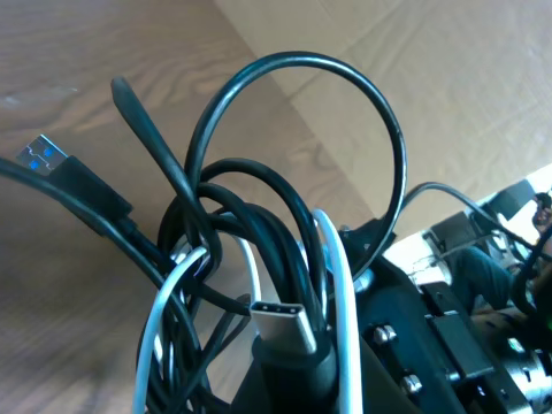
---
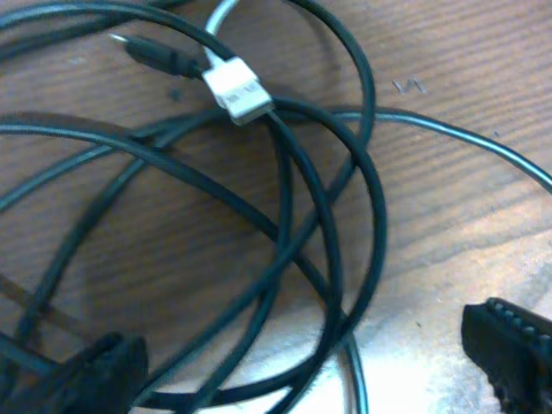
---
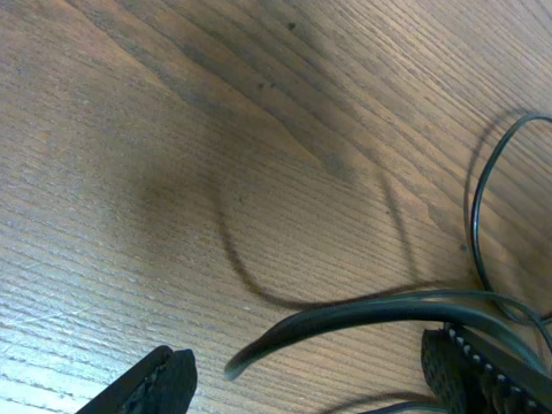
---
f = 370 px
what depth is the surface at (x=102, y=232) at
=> Around 16.5cm.
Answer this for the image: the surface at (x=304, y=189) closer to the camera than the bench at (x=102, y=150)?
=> No
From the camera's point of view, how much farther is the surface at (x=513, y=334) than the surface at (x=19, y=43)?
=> Approximately 9.5cm.
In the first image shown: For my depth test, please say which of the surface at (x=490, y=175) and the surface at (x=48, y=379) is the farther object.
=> The surface at (x=490, y=175), it's more distant.
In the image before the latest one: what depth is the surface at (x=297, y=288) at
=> It's roughly 13.6cm from the lens.
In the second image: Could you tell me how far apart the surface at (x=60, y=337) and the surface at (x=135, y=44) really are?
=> approx 10.5cm
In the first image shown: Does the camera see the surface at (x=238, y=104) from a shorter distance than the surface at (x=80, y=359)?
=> No
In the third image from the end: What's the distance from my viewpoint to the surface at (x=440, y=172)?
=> The depth is 68.8cm.
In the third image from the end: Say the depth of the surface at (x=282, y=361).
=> Approximately 7.5cm.
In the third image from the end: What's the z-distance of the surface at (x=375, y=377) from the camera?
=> Its depth is about 6.3cm.
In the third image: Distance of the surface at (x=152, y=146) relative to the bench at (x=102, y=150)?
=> It's about 2.0cm.
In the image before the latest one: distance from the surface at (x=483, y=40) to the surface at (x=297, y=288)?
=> The distance is about 13.4cm.
